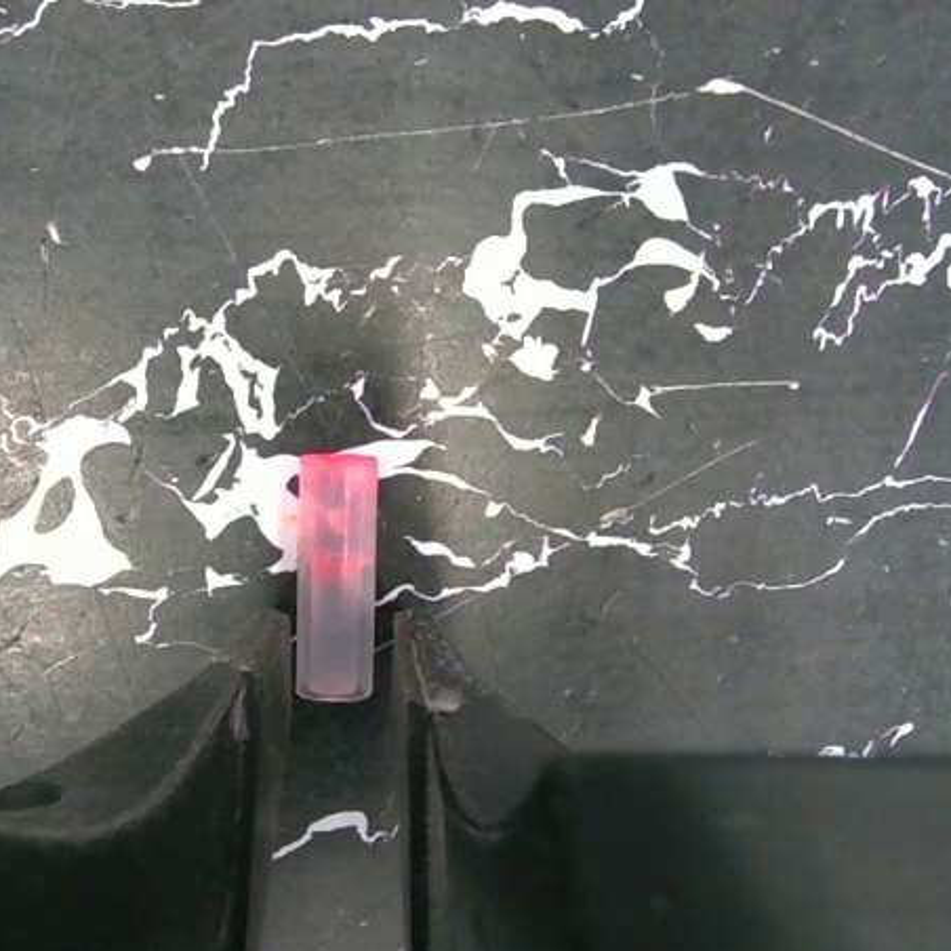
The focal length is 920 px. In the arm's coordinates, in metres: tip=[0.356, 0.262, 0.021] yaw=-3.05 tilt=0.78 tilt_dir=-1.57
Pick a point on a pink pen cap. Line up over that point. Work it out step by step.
Pink pen cap: at (339, 478)
Where the gripper would land: (334, 622)
Gap right in the image ~ 0.001 m
Gap up in the image ~ 0.024 m
Image right, in the arm's axes = (cos(yaw), sin(yaw)) = (cos(-3.05), sin(-3.05)) = (-0.996, -0.091)
Image up, in the arm's axes = (-sin(yaw), cos(yaw)) = (0.091, -0.996)
Move = gap right * image right + gap up * image up = 0.001 * (-0.996, -0.091) + 0.024 * (0.091, -0.996) = (0.001, -0.024) m
New position = tip + move = (0.356, 0.262) + (0.001, -0.024) = (0.357, 0.238) m
Distance to move = sqrt(0.001**2 + (-0.024)**2) = 0.024 m
Already lined up (within 0.02 m)? 0.024 >= 0.02, so no
